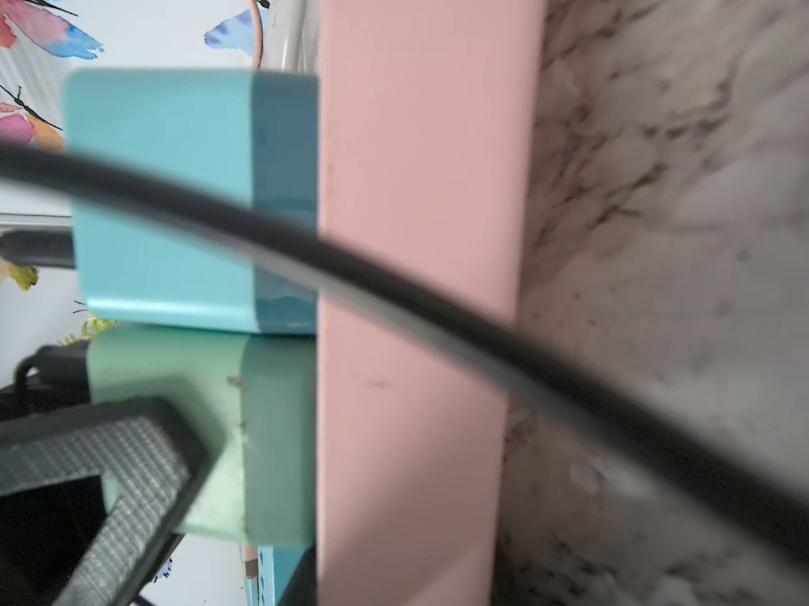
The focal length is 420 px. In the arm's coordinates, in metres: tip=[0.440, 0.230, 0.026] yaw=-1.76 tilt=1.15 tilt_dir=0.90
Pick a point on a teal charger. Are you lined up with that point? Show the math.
Teal charger: pixel (218, 130)
Where the gripper would land if lowered straight down: (393, 552)
Gap right in the image ≈ 0.017 m (as if seen from straight overhead; perspective puts the point's pixel left of the landing spot)
Gap up in the image ≈ 0.076 m
Image right, in the arm's axes = (cos(yaw), sin(yaw)) = (cos(-1.76), sin(-1.76)) = (-0.188, -0.982)
Image up, in the arm's axes = (-sin(yaw), cos(yaw)) = (0.982, -0.188)
Move = gap right × image right + gap up × image up = 0.017 × (-0.188, -0.982) + 0.076 × (0.982, -0.188) = (0.071, -0.031) m
New position = tip + move = (0.440, 0.230) + (0.071, -0.031) = (0.511, 0.199) m
Length of the move = √(0.071² + (-0.031)²) = 0.077 m
Lined up (within 0.02 m)? 0.077 ≥ 0.02, so no
